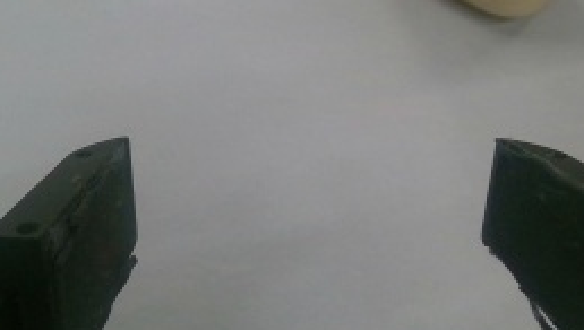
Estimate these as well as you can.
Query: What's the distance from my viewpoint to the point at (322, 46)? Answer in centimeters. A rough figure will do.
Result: 20 centimeters
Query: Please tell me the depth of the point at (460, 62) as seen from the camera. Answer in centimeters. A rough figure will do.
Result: 21 centimeters
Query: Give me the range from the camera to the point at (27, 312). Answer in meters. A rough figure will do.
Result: 0.06 meters
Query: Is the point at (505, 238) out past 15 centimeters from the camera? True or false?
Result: false
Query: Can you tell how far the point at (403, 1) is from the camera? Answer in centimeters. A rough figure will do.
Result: 23 centimeters
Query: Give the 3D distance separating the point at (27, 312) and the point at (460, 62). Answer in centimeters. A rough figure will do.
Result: 19 centimeters
